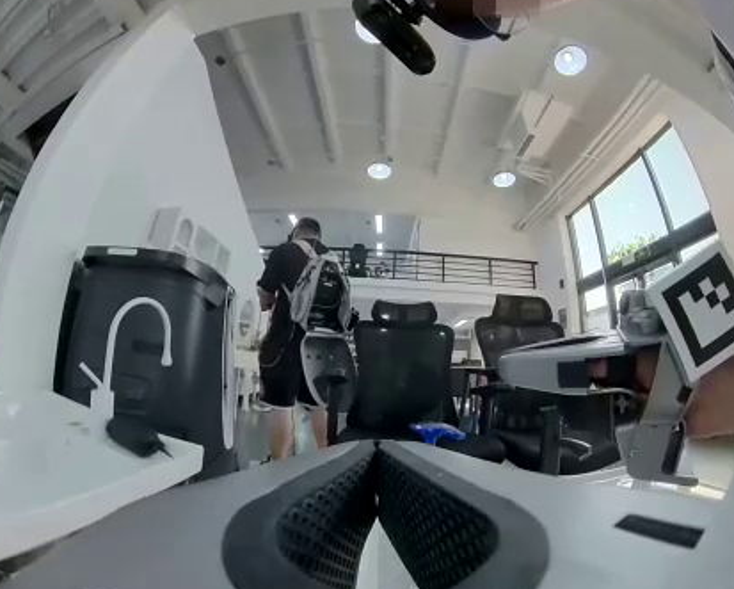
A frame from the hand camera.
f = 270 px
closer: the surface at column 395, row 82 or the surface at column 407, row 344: the surface at column 407, row 344
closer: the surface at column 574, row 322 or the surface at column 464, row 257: the surface at column 574, row 322
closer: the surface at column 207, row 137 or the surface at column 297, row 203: the surface at column 207, row 137
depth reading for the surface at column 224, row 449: 3.4 feet
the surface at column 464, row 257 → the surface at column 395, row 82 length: 14.3 feet
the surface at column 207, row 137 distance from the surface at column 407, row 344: 10.2 feet
